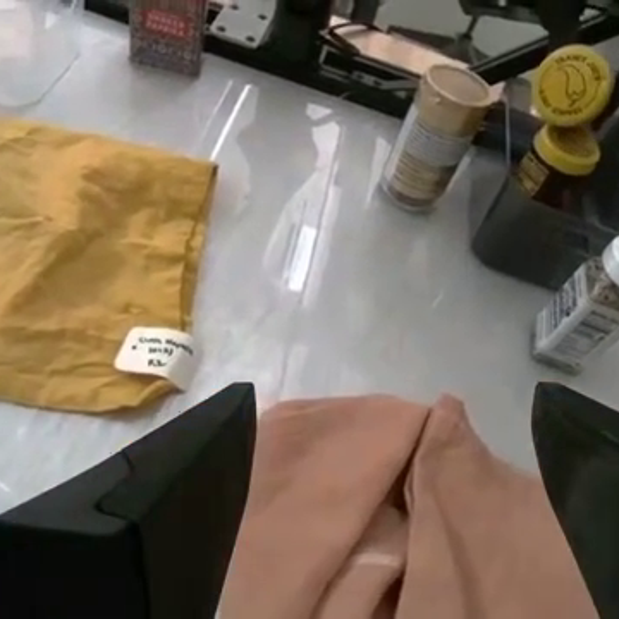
Looking through the wrist camera, on which side of the gripper would you not find the tan-lidded jar at x=442, y=121: left or right? left
Trading the positions of the white-lidded jar at x=595, y=308 and the tan-lidded jar at x=442, y=121, which of them, the tan-lidded jar at x=442, y=121 or the white-lidded jar at x=595, y=308, moves to the left? the white-lidded jar
If you cropped rows off the bottom of the photo one at a time, which of the white-lidded jar at x=595, y=308 or the tan-lidded jar at x=442, y=121 would disappear first? the white-lidded jar
In OpenGL-style texture coordinates with v = 0 at the bottom of the image, which has the greater v, the white-lidded jar at x=595, y=308 or the tan-lidded jar at x=442, y=121? the tan-lidded jar
Relative to the white-lidded jar at x=595, y=308, is a leftward gripper move in the camera view a move away from or toward it? away from
If you push the yellow-lidded jar at x=561, y=160 sideways from its left side, as seen from the camera, does it move away from the gripper or toward the gripper? away from the gripper
